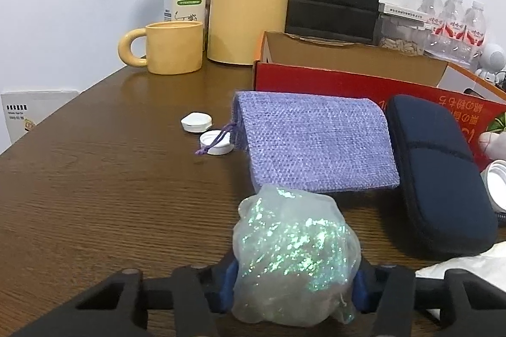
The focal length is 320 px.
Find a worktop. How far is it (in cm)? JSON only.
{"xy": [84, 188], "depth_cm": 20.3}
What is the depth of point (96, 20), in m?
0.68
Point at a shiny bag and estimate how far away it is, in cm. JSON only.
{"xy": [293, 251], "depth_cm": 11.6}
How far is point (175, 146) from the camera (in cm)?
26.8
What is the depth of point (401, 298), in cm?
8.1
